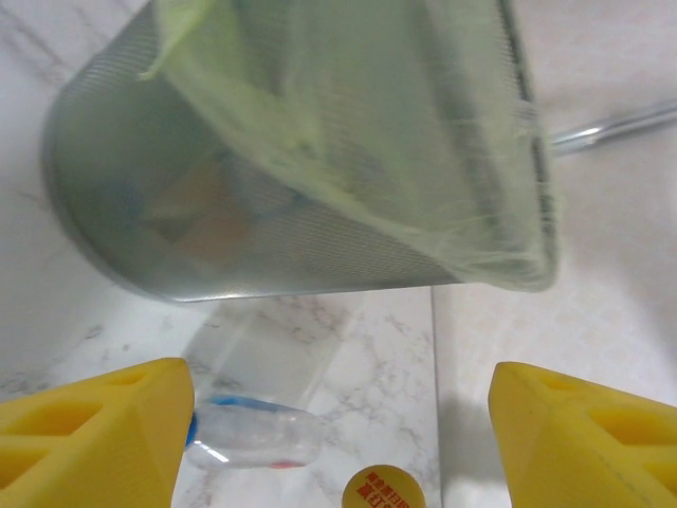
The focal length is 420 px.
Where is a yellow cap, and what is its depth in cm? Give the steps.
Location: (379, 486)
Edge pixels: (347, 486), (419, 486)
Size in the image = 419 - 347 = 72 px
Actual size ≈ 2.6 cm
Depth = focal length * actual size / size in the image = 420 * 2.6 / 72 = 15.2 cm
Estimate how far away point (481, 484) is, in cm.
74.6
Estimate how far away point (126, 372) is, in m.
0.084
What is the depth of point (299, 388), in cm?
46.3
